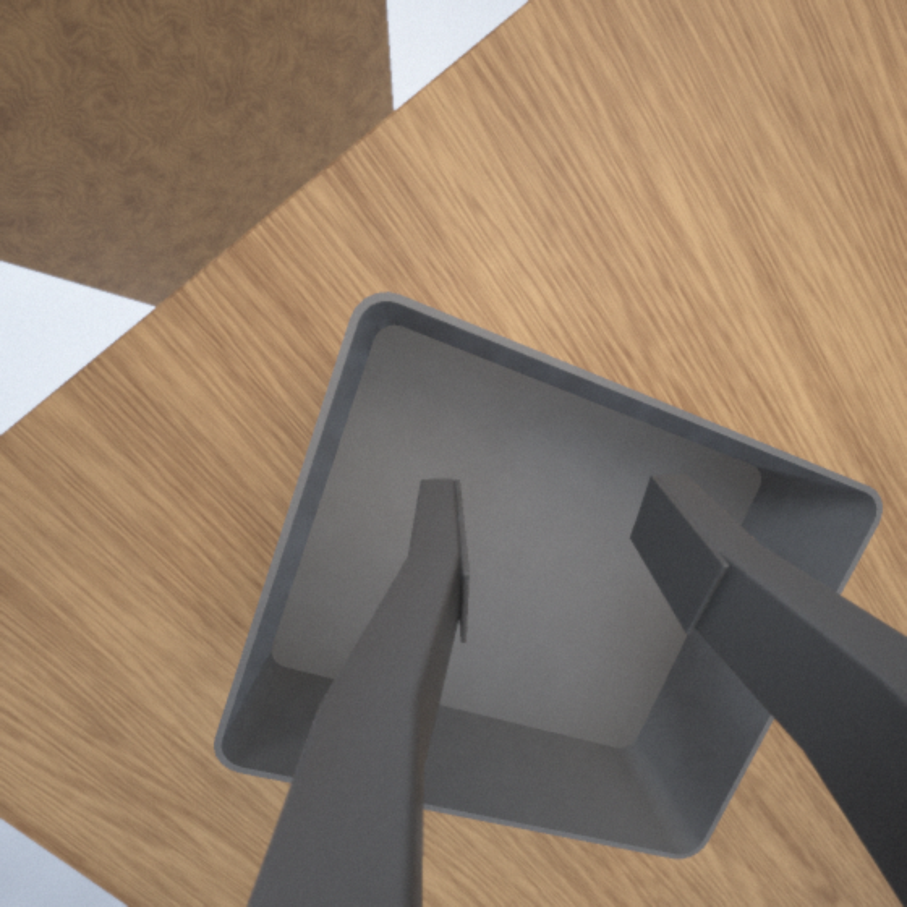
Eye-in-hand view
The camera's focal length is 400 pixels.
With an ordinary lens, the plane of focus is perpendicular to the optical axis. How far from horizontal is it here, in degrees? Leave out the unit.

12

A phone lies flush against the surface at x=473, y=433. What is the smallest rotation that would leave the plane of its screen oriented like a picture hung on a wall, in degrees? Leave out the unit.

90

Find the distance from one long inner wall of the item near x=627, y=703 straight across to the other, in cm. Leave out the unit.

16.7

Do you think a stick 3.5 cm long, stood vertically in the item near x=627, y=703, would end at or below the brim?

yes

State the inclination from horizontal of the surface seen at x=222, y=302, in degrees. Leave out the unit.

0

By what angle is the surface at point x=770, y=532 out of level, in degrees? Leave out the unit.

90

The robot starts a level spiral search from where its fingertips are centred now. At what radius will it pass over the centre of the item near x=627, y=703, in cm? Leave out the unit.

5.5

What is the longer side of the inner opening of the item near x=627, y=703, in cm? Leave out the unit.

19.9

